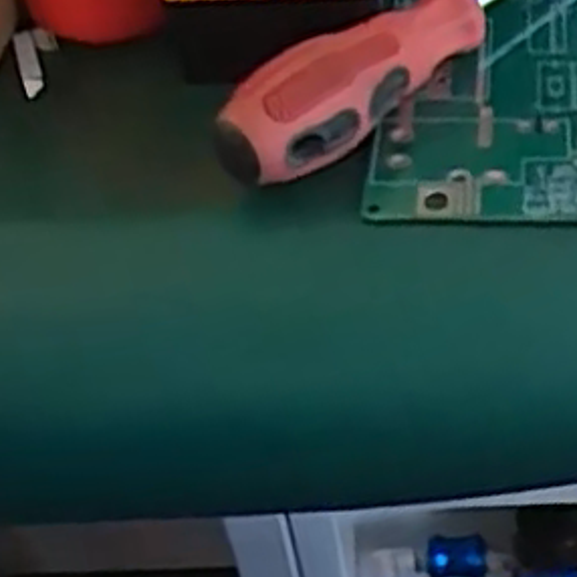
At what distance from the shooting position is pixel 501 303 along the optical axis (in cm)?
34.5

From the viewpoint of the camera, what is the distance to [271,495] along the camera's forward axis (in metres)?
0.385

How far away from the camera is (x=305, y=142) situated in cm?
35.5

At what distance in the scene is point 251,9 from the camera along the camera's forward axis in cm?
39.9

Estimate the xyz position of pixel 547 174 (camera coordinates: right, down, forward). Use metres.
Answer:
(0.078, -0.034, 0.356)

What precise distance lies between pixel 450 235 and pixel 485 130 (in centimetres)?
4.5

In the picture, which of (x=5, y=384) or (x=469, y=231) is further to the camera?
(x=5, y=384)

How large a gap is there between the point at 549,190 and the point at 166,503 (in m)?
0.159

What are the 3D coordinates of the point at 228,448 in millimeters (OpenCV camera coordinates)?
(-18, 50, 375)

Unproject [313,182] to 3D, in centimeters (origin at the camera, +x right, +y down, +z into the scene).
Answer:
(0.8, -3.2, 36.5)

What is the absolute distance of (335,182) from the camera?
0.366 m

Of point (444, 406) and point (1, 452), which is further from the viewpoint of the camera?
point (1, 452)

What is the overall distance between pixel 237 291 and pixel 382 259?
0.046 metres

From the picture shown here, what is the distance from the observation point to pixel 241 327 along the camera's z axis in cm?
36.6

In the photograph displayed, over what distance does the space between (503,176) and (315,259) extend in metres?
0.062

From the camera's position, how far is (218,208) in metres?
0.368

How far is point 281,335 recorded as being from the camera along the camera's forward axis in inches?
14.23

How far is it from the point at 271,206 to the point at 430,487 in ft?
0.331

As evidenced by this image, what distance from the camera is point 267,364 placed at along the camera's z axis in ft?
1.192

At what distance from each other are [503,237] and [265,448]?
9.8 centimetres

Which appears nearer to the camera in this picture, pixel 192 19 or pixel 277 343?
pixel 277 343
